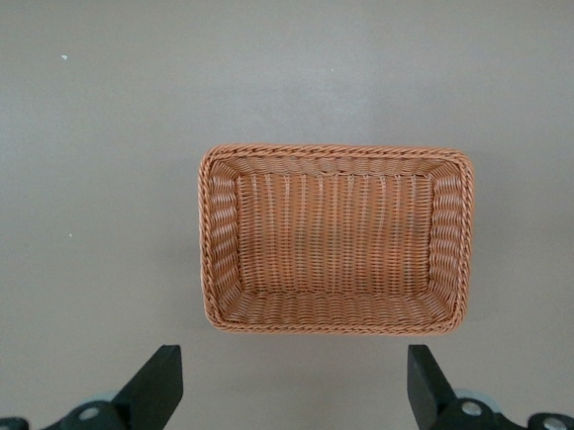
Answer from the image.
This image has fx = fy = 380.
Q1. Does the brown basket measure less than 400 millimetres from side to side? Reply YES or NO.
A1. YES

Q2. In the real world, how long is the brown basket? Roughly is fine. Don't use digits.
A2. Three hundred forty-two millimetres

